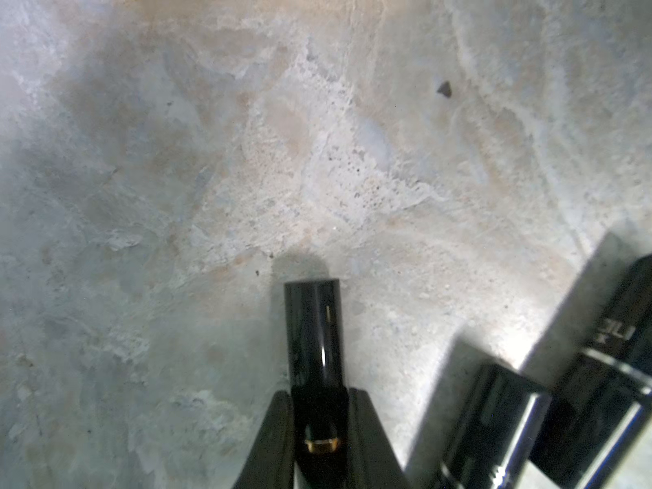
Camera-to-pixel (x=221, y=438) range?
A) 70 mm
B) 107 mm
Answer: B
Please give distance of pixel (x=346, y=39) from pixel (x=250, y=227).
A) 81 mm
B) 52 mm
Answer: A
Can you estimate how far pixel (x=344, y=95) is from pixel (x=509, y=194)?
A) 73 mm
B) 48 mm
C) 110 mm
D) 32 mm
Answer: A
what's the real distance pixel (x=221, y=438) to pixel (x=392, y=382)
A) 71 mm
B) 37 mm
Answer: A
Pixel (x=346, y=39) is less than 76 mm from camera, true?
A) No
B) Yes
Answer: A
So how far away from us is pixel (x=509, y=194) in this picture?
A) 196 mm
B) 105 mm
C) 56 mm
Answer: B
